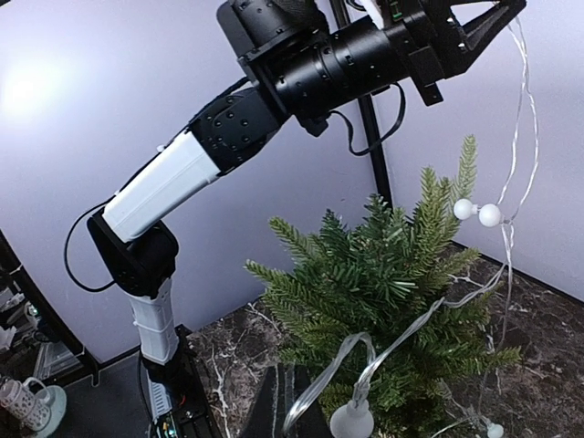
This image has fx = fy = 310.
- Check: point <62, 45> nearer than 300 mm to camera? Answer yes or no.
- no
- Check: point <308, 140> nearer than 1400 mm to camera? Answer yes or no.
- yes
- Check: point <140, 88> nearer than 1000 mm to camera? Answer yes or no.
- yes
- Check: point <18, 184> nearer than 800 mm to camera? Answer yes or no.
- yes
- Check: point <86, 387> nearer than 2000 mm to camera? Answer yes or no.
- yes
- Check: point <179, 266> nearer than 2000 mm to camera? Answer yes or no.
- yes
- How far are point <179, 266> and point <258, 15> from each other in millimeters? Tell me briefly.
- The segment joining point <179, 266> and point <258, 15> has a length of 657 mm.
